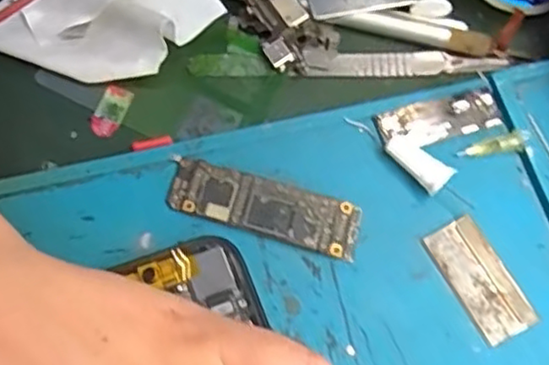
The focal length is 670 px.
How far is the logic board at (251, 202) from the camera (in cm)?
22.6
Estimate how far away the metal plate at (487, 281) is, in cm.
21.6
